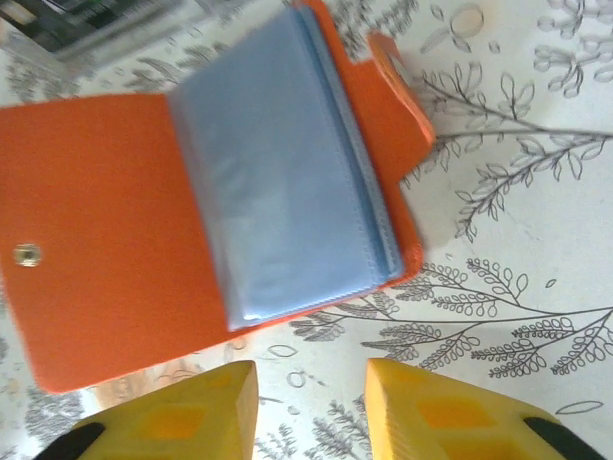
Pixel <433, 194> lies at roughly 119 millimetres from the camera.
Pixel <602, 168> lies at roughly 99 millimetres from the camera.
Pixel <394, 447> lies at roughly 68 millimetres from the camera.
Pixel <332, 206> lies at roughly 119 millimetres from the camera.
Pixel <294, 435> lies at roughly 141 millimetres from the camera.
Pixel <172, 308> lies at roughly 138 millimetres from the camera.
